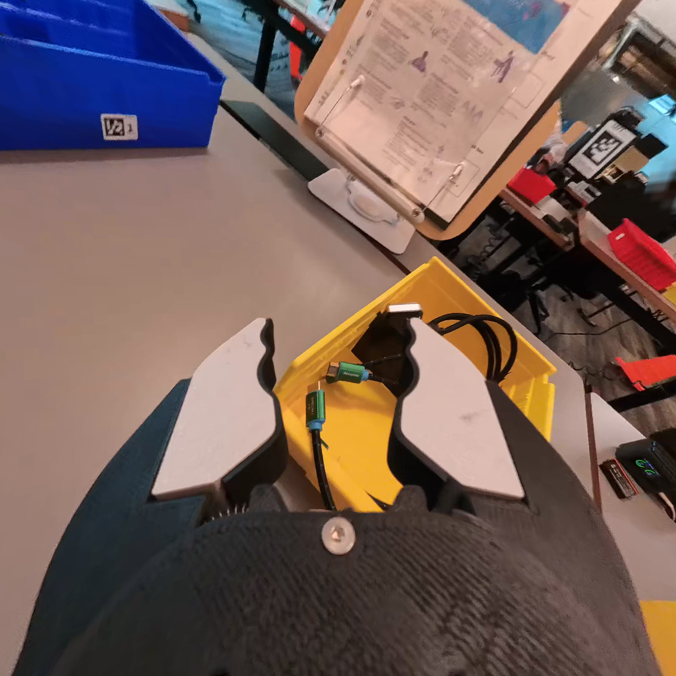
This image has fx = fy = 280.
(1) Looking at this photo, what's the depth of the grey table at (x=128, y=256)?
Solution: ~299 mm
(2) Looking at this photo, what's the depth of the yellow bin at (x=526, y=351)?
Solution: ~364 mm
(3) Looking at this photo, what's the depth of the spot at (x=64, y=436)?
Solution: ~201 mm
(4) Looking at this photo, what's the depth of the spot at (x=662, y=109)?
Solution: ~4597 mm
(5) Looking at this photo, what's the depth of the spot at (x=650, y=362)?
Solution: ~2519 mm
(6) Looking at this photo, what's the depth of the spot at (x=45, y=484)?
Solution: ~184 mm
